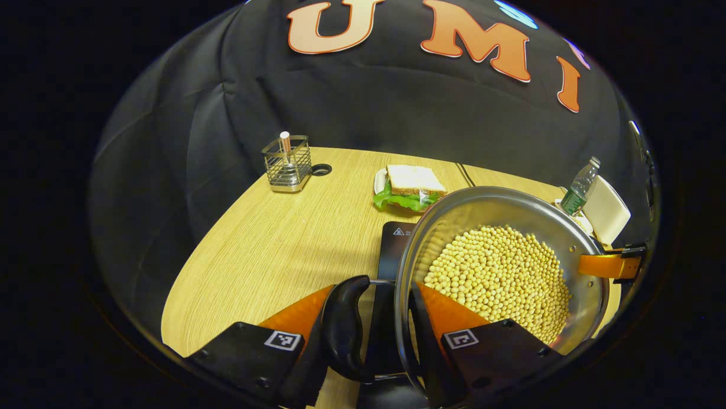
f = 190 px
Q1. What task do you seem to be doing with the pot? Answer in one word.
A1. Grasping

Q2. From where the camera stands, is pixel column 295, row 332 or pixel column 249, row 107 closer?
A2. Pixel column 295, row 332

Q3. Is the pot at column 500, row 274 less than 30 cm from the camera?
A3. Yes

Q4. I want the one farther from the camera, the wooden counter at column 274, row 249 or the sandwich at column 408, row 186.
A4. The sandwich

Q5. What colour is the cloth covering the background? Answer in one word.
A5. Black

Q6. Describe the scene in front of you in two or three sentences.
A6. A metal pot holding many small, round, pale yellow pieces is above a black appliance on a light wooden table, with your gripper at its dark handle. A sandwich with green lettuce, a wire holder and a clear bottle with a green label are also on the table. Behind it hangs a dark cloth with large orange letters.

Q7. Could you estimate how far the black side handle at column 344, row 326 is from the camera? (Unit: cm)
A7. Around 8.6 cm

